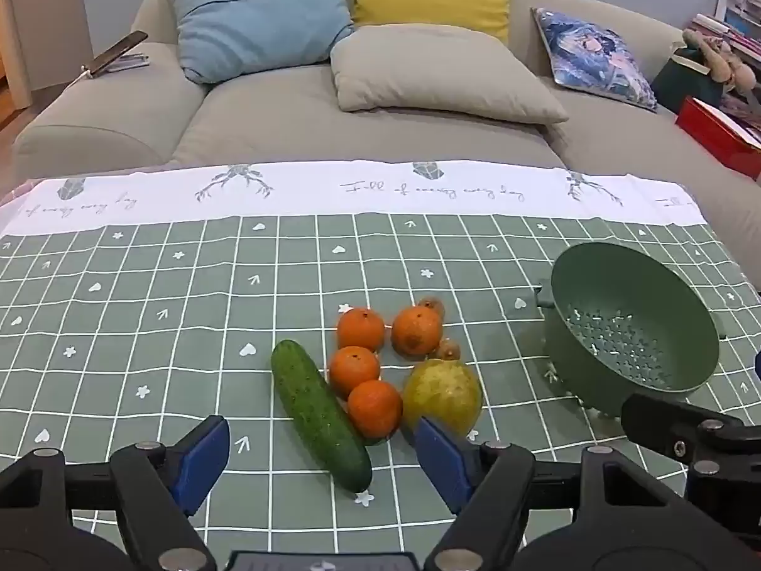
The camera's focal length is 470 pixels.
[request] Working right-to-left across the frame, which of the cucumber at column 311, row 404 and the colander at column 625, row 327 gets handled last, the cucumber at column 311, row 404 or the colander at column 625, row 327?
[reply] The cucumber
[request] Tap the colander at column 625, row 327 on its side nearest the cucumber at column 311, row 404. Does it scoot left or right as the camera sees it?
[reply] Right
